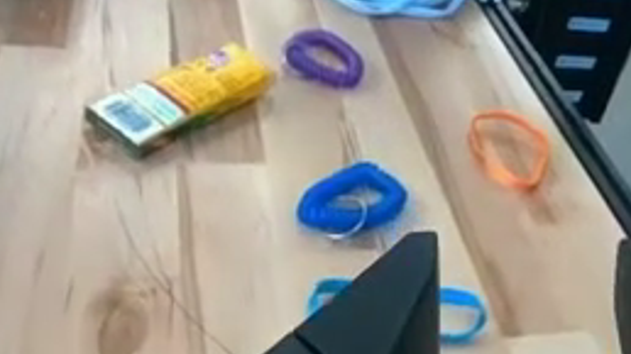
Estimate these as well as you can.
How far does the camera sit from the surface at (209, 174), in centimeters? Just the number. 40.3
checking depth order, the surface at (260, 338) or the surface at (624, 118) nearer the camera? surface at (260, 338)
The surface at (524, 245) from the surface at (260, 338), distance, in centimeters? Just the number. 14.4
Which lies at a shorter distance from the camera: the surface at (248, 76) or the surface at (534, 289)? surface at (534, 289)
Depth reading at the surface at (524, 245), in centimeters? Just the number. 39.1
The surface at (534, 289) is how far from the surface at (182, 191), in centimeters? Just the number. 17.2
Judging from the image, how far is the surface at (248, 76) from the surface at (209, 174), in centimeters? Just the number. 7.1
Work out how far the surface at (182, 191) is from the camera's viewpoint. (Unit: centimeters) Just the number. 39.0
